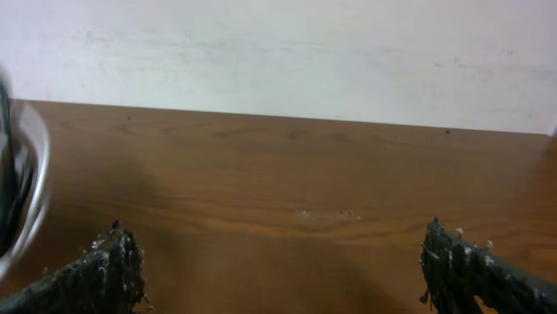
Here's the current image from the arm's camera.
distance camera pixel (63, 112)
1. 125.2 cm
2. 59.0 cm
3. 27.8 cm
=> 2.
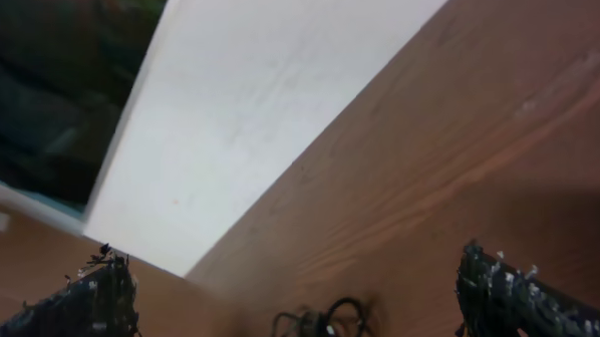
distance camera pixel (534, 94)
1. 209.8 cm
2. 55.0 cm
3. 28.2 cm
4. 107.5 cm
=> 3.
